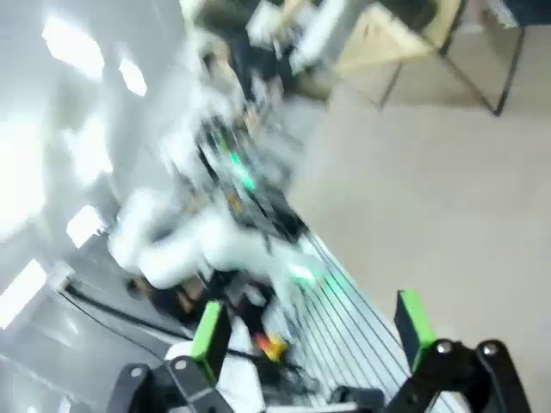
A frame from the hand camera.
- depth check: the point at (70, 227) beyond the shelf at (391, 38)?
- yes
